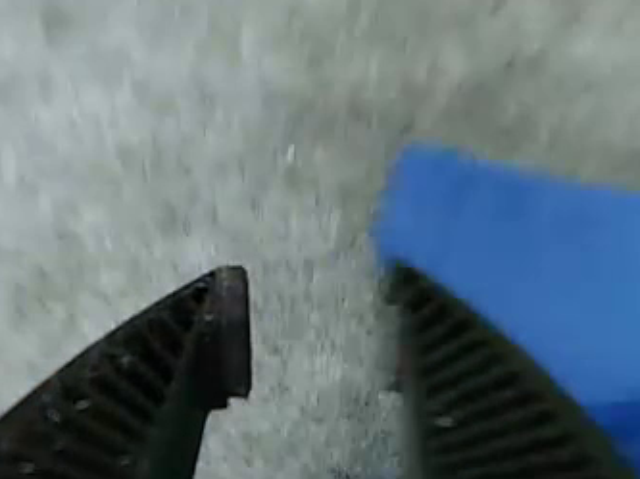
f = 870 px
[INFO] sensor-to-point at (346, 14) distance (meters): 0.225
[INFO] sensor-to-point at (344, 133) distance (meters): 0.225
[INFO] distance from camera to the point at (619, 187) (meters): 0.244
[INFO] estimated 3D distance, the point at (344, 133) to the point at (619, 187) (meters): 0.079
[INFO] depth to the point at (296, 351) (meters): 0.223
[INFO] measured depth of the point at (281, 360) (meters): 0.222
